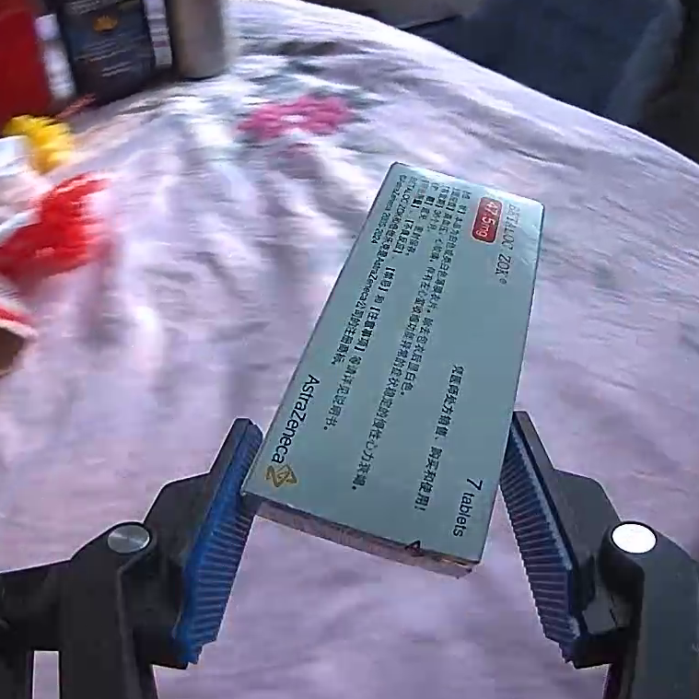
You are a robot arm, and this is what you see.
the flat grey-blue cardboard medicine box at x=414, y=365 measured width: 4.4 centimeters.
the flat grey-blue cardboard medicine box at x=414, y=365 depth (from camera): 11.5 centimeters.
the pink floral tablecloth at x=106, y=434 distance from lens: 21.8 centimeters.
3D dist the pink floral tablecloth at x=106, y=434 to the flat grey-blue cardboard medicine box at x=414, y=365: 16.9 centimeters.
